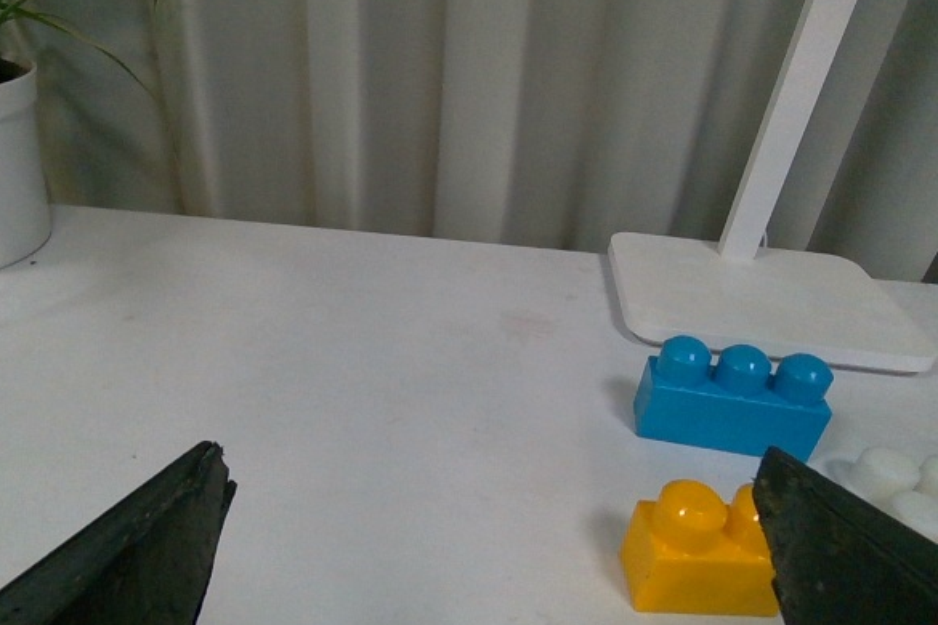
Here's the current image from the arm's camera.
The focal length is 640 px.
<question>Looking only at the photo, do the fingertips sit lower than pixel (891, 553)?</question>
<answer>No.</answer>
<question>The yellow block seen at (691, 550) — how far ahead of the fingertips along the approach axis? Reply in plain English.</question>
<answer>To be level with the yellow block seen at (691, 550), the gripper must still advance 10.8 centimeters.</answer>
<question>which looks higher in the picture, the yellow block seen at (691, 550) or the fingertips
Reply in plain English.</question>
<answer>The fingertips are higher in the picture.</answer>
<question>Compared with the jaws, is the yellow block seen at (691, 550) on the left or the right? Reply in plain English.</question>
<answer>Relative to the gripper, the yellow block seen at (691, 550) is on the right.</answer>
